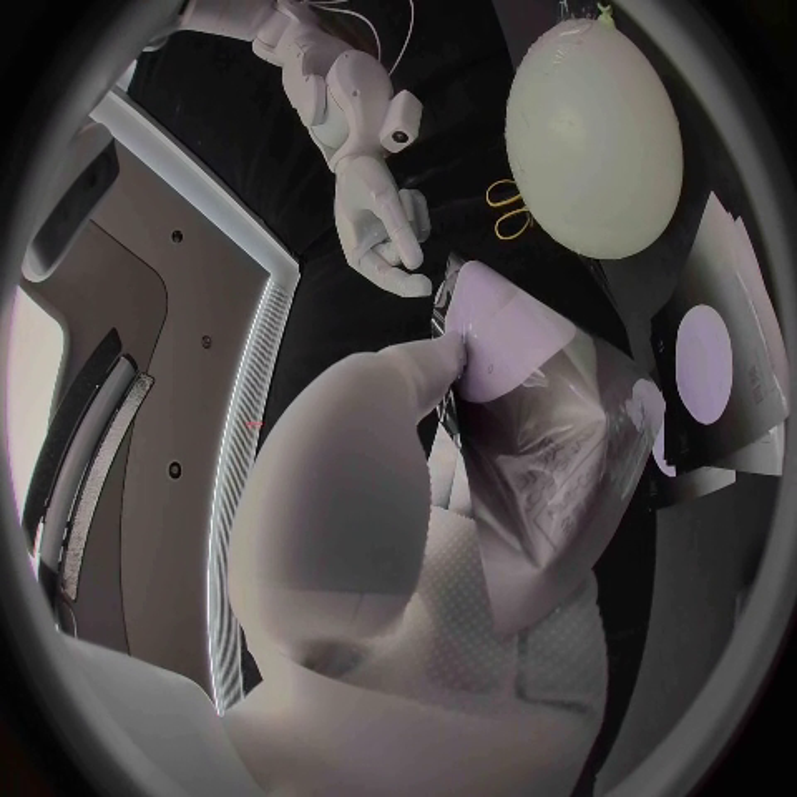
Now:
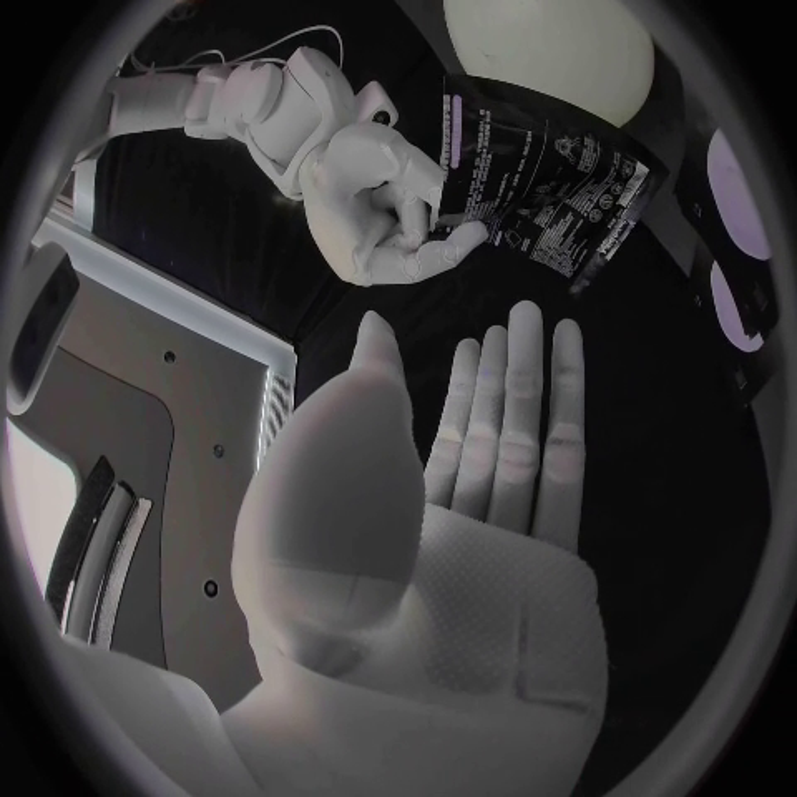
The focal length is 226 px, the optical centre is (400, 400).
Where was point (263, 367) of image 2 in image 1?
[265, 274]
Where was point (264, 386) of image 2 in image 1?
[263, 292]
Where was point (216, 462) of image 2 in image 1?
[202, 352]
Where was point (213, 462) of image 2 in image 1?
[199, 351]
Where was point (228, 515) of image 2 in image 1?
[203, 405]
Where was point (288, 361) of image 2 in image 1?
[290, 276]
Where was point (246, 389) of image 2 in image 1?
[244, 289]
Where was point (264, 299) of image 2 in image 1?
[282, 209]
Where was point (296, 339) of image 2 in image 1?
[303, 258]
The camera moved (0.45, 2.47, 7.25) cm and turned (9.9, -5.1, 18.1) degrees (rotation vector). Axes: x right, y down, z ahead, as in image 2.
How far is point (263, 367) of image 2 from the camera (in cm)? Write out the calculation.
Match in image 1: (265, 274)
Lens distortion: too large to triangulate
Estimated depth: about 132.1 cm
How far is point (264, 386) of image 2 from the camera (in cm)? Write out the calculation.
Match in image 1: (263, 292)
Lens distortion: too large to triangulate
Estimated depth: about 129.7 cm
